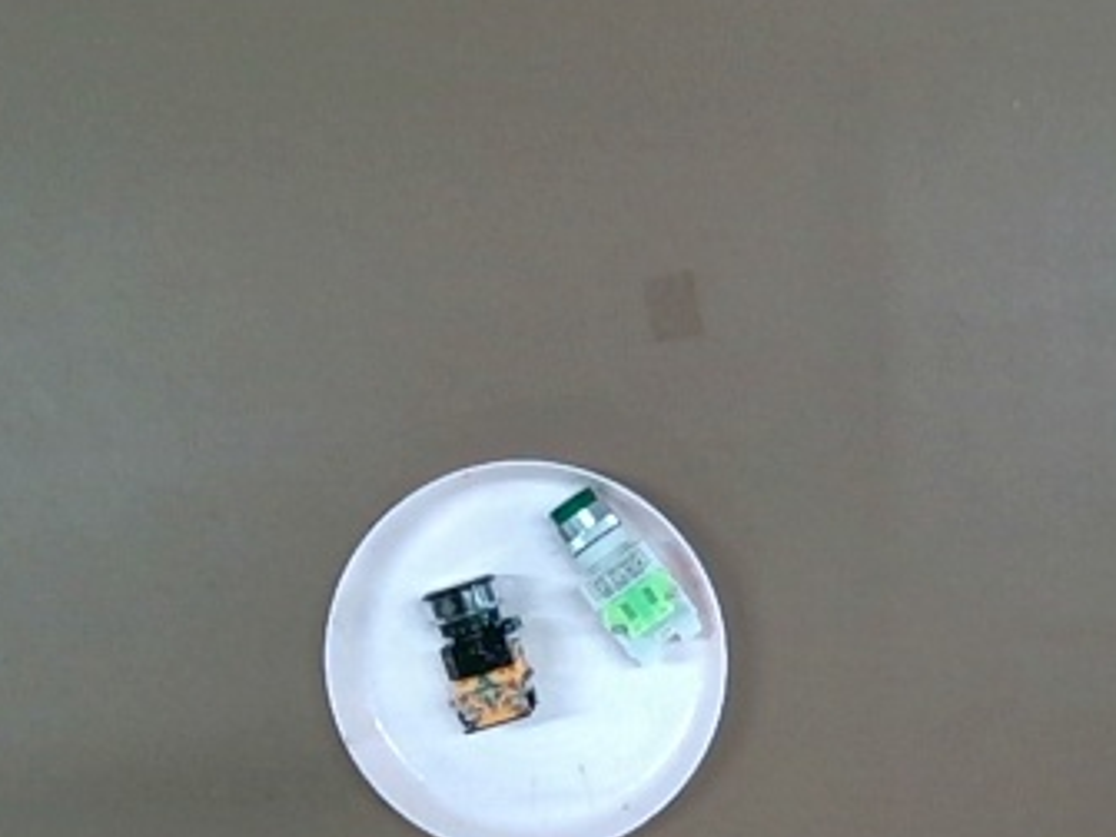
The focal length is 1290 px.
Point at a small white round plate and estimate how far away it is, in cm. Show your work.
Pixel: (562, 782)
Opposite edges: (327, 660), (725, 660)
Span in pixels = 725 - 327 = 398 px
Physical span ~ 18.5 cm
Depth = focal length * physical span / span in pixels = 1290 * 18.5 / 398 = 60.0 cm
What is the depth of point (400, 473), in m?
0.600
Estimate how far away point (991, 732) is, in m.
0.615
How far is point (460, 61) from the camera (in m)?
0.581
